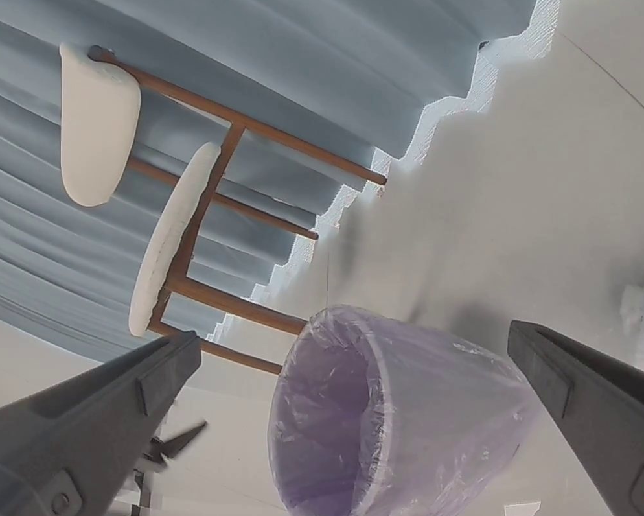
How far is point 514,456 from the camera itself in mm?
363

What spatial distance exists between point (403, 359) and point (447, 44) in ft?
1.88

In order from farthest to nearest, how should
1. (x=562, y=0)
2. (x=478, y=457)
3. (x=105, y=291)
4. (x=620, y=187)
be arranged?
(x=105, y=291)
(x=562, y=0)
(x=620, y=187)
(x=478, y=457)

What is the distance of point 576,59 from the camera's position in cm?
38.2

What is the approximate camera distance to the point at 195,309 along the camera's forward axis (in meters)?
1.67

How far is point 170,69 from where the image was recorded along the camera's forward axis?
2.046ft

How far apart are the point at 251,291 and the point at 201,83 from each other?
0.93m

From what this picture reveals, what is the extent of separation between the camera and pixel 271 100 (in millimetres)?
722

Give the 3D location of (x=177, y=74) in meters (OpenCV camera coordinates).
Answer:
(-0.328, -0.380, 0.631)

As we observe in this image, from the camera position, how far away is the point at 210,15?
1.675ft

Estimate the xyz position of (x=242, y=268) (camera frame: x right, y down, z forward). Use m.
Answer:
(-0.286, 0.041, 1.228)

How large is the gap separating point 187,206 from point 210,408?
4.776ft

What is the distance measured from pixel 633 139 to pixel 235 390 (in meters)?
1.47

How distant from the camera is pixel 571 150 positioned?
38.5 cm

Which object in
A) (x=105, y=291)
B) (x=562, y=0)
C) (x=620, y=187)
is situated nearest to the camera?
(x=620, y=187)

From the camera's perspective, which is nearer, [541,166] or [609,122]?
[609,122]

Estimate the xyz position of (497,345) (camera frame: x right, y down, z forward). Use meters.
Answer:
(0.237, 0.130, 0.435)

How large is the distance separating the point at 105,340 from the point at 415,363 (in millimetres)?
2748

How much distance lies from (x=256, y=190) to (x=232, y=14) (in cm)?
50.5

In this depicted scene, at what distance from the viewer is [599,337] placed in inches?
12.22

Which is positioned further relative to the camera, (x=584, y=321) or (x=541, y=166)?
(x=541, y=166)

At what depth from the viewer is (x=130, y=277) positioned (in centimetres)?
144.2

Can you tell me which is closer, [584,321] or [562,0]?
[584,321]
